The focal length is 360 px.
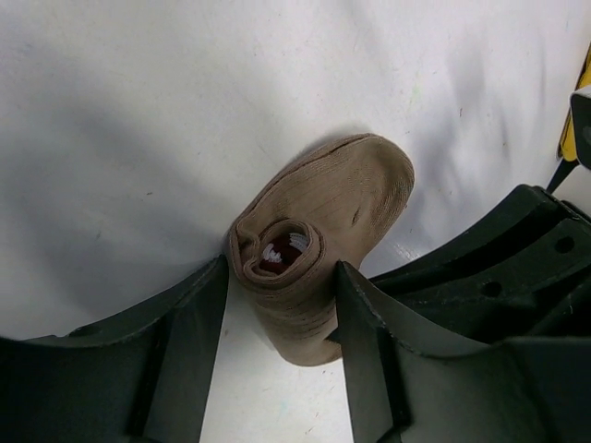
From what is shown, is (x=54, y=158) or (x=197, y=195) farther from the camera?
(x=197, y=195)

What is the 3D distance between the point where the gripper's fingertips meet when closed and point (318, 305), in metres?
0.023

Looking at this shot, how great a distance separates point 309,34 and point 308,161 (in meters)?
0.050

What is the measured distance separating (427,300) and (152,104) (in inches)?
5.52

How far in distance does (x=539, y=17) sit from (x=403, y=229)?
19.9 cm

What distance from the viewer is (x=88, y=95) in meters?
0.099

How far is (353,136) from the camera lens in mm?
172

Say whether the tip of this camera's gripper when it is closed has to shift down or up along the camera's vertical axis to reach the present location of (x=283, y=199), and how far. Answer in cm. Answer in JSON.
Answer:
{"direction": "up", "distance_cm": 2.8}

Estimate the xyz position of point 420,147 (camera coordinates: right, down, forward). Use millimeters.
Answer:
(80, -48, 227)

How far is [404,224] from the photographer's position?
0.817ft

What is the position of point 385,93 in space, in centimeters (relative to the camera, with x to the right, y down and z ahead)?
(4.7, -6.7, 18.4)

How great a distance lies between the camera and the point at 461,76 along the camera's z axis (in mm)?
228

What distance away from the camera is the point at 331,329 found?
17.1cm

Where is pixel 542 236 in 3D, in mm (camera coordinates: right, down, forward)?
(108, 6, 155)

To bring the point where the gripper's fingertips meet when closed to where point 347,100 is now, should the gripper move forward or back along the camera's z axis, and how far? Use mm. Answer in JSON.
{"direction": "forward", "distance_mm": 19}

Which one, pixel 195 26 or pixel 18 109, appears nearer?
pixel 18 109

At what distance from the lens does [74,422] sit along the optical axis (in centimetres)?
5.2

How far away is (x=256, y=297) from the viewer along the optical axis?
14.4 centimetres

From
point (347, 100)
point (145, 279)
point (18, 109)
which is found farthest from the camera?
point (347, 100)

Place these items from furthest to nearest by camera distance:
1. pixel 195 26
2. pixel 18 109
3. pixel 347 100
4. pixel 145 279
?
pixel 347 100 > pixel 145 279 > pixel 195 26 > pixel 18 109

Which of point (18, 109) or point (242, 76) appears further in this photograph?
point (242, 76)

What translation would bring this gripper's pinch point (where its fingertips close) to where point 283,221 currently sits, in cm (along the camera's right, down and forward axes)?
(0.2, -1.8, 0.4)

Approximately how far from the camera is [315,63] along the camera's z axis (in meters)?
0.147

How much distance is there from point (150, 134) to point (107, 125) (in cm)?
1.3

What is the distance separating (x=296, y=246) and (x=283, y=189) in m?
0.025

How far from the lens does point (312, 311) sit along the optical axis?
0.502ft

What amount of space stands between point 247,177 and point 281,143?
21mm
